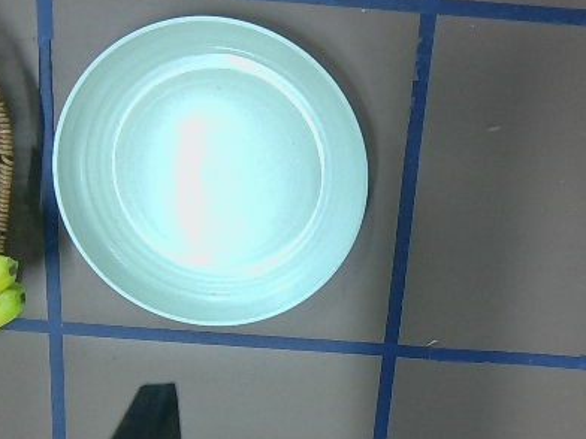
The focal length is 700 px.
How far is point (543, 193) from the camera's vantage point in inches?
18.01

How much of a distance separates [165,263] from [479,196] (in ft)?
0.70

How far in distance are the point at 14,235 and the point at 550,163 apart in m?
0.36

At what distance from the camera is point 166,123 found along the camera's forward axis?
45.2cm

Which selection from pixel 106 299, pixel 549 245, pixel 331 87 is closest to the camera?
pixel 331 87

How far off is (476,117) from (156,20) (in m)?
0.21

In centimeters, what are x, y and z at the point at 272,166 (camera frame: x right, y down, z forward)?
(-1.3, -3.4, 45.6)

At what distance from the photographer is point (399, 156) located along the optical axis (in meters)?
0.46

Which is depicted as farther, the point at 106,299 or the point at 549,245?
the point at 106,299

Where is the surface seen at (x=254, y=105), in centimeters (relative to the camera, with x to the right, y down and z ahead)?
(-2.4, -7.2, 44.6)

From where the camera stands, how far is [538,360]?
49.2 cm

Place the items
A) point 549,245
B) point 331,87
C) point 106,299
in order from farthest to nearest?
point 106,299, point 549,245, point 331,87

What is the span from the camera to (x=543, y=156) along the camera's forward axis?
0.45 metres

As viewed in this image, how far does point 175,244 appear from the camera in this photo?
0.47 meters

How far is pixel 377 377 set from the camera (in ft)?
1.65

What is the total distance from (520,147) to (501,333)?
0.13 metres

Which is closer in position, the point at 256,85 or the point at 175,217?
the point at 256,85

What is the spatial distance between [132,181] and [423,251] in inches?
7.86

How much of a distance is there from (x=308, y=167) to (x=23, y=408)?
0.28 meters

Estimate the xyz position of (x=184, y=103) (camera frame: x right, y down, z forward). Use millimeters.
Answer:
(-68, -73, 448)

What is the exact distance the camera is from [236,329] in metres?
0.50

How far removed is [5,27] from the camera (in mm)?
450

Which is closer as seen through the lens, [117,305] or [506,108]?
[506,108]
